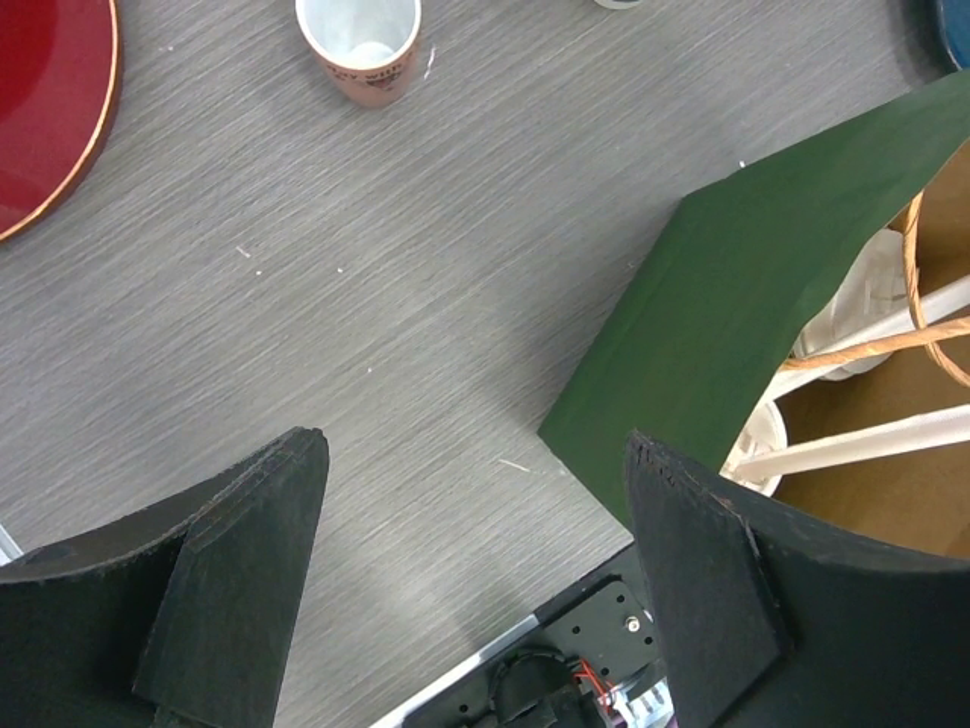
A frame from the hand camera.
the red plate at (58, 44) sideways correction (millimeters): left 277
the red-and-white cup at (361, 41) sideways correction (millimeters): left 79
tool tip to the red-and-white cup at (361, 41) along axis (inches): 13.7
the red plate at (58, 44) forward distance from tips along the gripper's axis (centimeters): 33.4
